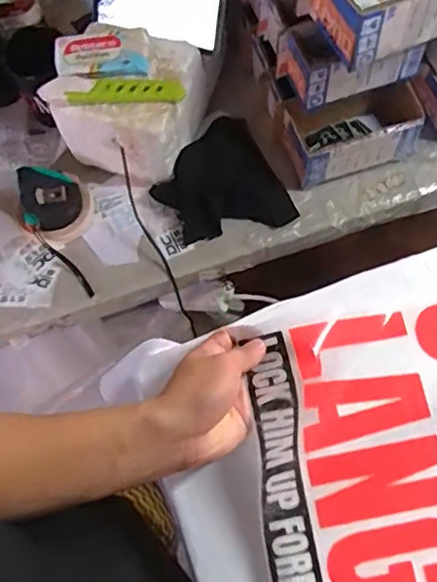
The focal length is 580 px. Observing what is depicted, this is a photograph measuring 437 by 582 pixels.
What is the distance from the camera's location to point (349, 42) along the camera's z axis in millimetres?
593

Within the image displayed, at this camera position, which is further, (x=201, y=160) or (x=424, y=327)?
(x=201, y=160)

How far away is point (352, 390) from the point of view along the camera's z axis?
0.506 metres

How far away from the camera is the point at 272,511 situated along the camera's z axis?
473 millimetres

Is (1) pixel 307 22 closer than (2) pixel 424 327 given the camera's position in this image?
No

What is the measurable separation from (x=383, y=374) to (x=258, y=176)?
1.108 feet

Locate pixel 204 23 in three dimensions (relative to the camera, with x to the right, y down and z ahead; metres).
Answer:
(-0.013, -0.337, 0.756)

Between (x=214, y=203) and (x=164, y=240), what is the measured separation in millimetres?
79

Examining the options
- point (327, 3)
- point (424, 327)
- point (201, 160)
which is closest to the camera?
point (424, 327)

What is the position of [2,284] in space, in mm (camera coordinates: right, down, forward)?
(-257, -5, 731)

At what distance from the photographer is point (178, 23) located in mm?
751

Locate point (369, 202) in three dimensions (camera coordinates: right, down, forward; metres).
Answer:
(0.195, -0.111, 0.728)

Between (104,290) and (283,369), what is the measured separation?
0.984ft

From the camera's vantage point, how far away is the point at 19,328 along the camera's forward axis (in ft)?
2.315

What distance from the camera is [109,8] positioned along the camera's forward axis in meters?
0.736

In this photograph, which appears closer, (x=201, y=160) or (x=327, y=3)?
(x=327, y=3)

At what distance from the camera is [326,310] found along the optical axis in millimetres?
530

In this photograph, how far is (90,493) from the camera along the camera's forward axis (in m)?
0.423

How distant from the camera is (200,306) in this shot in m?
0.811

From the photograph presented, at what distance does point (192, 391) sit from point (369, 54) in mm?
401

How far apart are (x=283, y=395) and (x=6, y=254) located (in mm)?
422

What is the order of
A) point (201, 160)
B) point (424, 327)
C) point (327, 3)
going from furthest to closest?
point (201, 160) → point (327, 3) → point (424, 327)

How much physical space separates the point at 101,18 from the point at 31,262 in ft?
1.015
